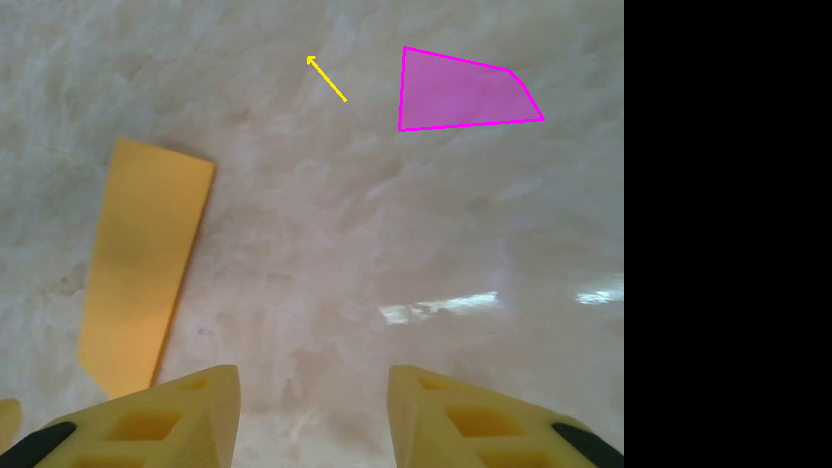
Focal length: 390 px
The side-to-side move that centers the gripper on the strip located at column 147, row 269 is 122 millimeters to the left.
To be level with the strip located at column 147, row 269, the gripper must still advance 177 millimeters.
